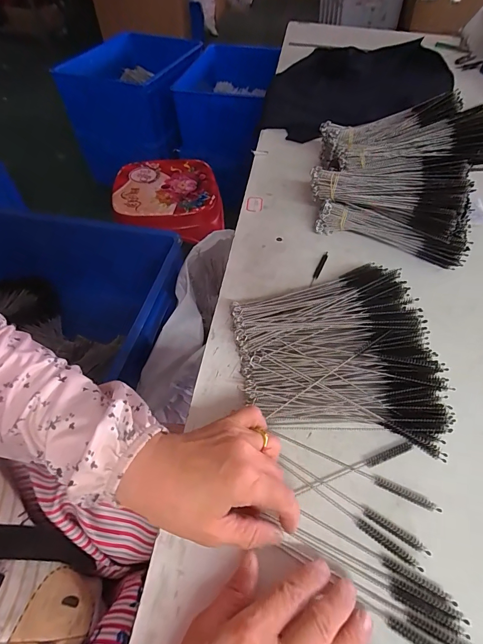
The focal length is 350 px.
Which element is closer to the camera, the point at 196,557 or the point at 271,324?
the point at 196,557

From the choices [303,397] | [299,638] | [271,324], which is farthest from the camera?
[271,324]

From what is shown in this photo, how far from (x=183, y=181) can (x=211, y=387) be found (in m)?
0.779

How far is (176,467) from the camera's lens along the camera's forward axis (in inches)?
9.55

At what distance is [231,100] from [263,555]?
1.432 meters

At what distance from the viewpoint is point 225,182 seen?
156.0 centimetres

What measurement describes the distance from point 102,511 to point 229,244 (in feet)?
1.799

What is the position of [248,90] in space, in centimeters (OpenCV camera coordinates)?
(4.2, -109.1, 162.8)

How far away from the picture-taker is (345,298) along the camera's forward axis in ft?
1.239

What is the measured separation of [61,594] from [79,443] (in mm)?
137

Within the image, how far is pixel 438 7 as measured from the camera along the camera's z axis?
173.2 cm

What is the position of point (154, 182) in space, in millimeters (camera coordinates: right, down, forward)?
(-235, -387, 977)

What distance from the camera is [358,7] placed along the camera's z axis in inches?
71.81

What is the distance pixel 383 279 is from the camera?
37.7 centimetres

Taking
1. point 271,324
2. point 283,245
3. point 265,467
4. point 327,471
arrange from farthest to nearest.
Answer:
point 283,245 > point 271,324 > point 327,471 > point 265,467

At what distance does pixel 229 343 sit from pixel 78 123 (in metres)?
1.536

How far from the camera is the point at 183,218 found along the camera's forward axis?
91.8cm

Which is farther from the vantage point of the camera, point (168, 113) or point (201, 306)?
point (168, 113)

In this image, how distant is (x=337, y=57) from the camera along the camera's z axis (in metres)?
0.915

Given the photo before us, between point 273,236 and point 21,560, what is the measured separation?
434mm

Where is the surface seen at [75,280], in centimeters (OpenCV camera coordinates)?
(-43.7, -11.2, 96.3)

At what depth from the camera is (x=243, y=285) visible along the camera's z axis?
0.449 metres

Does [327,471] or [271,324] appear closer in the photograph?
[327,471]
